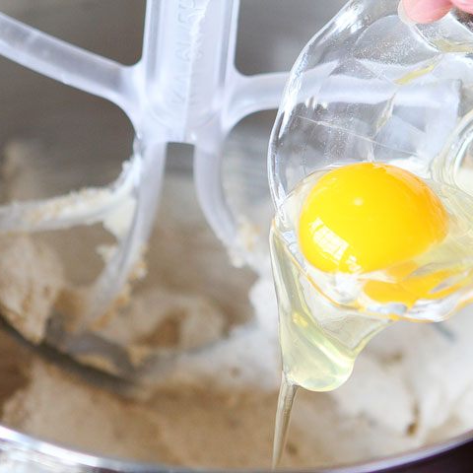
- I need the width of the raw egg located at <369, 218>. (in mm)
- Best guess: 39 millimetres.
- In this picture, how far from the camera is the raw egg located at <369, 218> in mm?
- About 328 millimetres from the camera.
